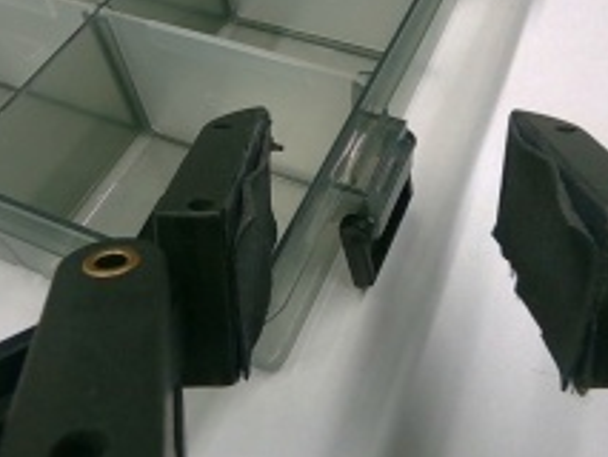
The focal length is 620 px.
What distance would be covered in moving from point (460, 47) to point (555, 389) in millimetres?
104

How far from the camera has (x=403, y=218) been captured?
0.15 meters

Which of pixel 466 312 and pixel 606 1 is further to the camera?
pixel 606 1

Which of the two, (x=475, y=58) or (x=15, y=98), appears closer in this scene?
(x=15, y=98)

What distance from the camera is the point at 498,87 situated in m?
0.17

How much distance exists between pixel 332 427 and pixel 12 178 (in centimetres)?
8.4

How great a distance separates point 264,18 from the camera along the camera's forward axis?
185 millimetres

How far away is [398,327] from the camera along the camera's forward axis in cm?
13.5

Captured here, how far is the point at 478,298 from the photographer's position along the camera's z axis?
0.14 meters

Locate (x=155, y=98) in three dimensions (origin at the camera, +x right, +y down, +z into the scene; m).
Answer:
(-0.036, -0.032, 0.154)

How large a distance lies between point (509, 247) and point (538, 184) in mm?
13

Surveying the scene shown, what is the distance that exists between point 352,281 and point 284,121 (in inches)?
1.51

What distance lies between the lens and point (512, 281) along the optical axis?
13.8 cm

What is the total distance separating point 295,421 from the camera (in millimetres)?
127

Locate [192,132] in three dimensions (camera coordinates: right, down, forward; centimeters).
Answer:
(-2.8, -2.5, 16.0)

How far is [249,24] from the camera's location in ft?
0.62

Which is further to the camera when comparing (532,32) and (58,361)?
(532,32)

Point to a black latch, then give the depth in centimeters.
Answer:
[378,232], 11.9 centimeters
